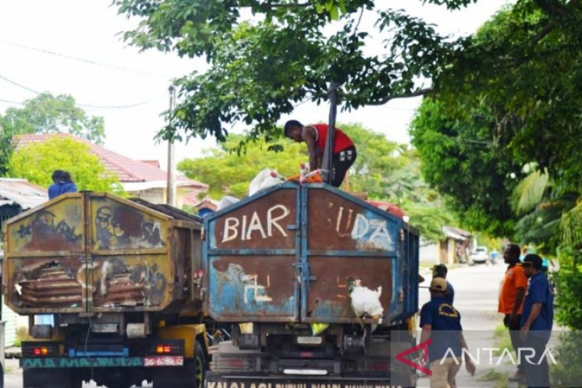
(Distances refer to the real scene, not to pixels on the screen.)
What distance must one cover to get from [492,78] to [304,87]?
8.40 feet

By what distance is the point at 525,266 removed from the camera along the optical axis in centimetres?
1221

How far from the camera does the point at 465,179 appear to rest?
1259 inches

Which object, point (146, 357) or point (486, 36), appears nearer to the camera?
point (146, 357)

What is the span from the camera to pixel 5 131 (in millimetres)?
33844

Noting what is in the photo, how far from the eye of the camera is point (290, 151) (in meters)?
59.3

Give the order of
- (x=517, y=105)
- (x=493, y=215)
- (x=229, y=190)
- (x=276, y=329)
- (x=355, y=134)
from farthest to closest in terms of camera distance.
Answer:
(x=355, y=134)
(x=229, y=190)
(x=493, y=215)
(x=517, y=105)
(x=276, y=329)

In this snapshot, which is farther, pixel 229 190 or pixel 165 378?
pixel 229 190

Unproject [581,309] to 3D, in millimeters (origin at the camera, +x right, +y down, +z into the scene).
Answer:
(4033, 1601, 15594)

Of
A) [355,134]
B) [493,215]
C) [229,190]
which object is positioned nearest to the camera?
[493,215]

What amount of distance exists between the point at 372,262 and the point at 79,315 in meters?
3.38

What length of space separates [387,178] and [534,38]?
60.0 m

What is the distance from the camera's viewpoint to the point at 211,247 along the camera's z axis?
11.0 metres

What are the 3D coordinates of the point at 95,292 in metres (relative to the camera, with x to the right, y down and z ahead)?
(-2.09, 1.06, 12.04)

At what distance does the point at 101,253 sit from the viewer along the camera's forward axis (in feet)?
39.4

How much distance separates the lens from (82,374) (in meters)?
13.1

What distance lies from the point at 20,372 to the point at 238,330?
6697 mm

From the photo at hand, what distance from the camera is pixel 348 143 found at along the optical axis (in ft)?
41.9

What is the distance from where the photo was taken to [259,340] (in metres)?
11.1

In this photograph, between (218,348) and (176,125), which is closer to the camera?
(218,348)

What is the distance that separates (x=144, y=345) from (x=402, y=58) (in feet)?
15.6

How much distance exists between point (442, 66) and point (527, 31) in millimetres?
1714

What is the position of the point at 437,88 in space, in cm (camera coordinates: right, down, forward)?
(177, -127, 1359)
